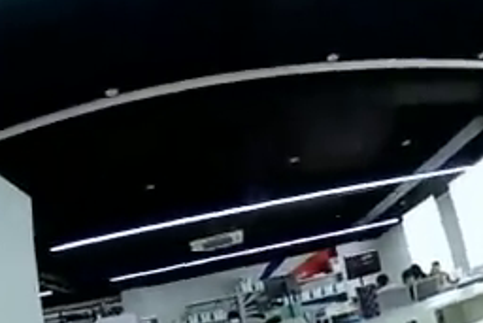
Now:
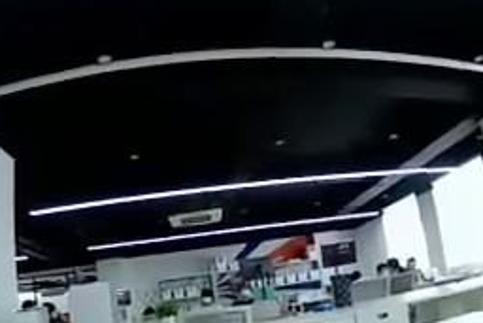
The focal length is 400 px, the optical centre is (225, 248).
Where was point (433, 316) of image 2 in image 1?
[460, 319]
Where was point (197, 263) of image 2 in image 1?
[222, 286]
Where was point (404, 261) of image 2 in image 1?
[428, 266]
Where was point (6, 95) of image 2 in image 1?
[18, 135]
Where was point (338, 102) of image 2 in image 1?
[348, 114]
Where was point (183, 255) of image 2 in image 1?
[208, 279]
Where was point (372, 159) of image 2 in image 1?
[387, 167]
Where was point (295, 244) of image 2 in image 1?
[318, 259]
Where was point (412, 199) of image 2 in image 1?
[430, 202]
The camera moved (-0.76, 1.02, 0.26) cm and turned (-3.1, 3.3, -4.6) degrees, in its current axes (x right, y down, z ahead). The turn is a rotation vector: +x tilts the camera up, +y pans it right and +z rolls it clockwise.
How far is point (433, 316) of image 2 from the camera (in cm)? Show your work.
Same point in image 1: (460, 319)
Lens distortion: too large to triangulate
Depth by eye ~ 331.7 cm
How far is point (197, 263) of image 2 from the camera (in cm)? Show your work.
Same point in image 1: (222, 286)
Lens distortion: small
With the camera's turn undone = (222, 286) rotated by (3.1, -3.3, 4.6) degrees = (197, 263)
Disparity in x = 197 - 197 = 0 px, too small to triangulate
Depth by eye ~ 489.4 cm
